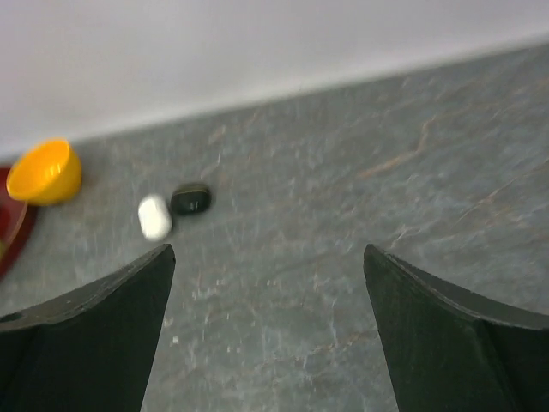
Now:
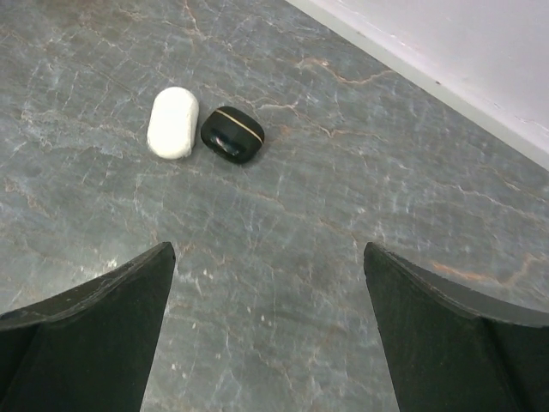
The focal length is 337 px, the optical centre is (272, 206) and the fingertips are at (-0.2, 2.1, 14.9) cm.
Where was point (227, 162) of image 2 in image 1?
[197, 215]
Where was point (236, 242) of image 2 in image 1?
[226, 253]
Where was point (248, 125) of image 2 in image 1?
[195, 188]
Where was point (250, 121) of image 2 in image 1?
[196, 185]
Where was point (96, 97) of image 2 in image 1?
[110, 238]
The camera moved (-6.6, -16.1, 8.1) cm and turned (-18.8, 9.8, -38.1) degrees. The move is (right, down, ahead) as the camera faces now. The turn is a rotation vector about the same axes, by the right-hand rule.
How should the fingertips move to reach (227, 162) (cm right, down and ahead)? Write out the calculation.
In image 1: (197, 215)
Lens distortion: small
Without the rotation = (197, 215) rotated by (18.8, -9.8, 38.1) degrees = (180, 31)
Parallax in y = 31 - 162 = -131 px
Pixels from centre = 31 - 206 = -175 px
Depth = (focal length * move down - pixels from centre * move ahead) / parallax = (337 * (-16.1) - (-175) * 8.1) / (-131) = (-5425.7 - (-1417.5)) / (-131) = -4008.2 / (-131) = 30.6 cm
Right of the camera = (x - centre x) * depth / focal length = (227 - 272) * 30.6 / 337 = -4.1 cm
Down from the camera = (y - centre y) * depth / focal length = (162 - 206) * 30.6 / 337 = -4.0 cm
From the fingertips = (right, down, depth) - fingertips = (-4.1, -4.0, 30.6) - (-0.2, 2.1, 14.9) = (-3.9, -6.1, 15.7) cm
Is that point where the fingertips would close? no
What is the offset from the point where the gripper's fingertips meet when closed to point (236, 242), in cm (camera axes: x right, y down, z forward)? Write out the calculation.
In image 1: (226, 253)
Lens distortion: small
Without the rotation = (226, 253) rotated by (18.8, -9.8, 38.1) degrees = (184, 88)
Parallax in y = 88 - 242 = -154 px
Pixels from centre = 88 - 206 = -118 px
Depth = (focal length * move down - pixels from centre * move ahead) / parallax = (337 * (-16.1) - (-118) * 8.1) / (-154) = (-5425.7 - (-955.8)) / (-154) = -4469.9 / (-154) = 29.0 cm
Right of the camera = (x - centre x) * depth / focal length = (236 - 272) * 29.0 / 337 = -3.1 cm
Down from the camera = (y - centre y) * depth / focal length = (242 - 206) * 29.0 / 337 = 3.1 cm
From the fingertips = (right, down, depth) - fingertips = (-3.1, 3.1, 29.0) - (-0.2, 2.1, 14.9) = (-2.9, 1.0, 14.1) cm
Is that point where the fingertips would close? no
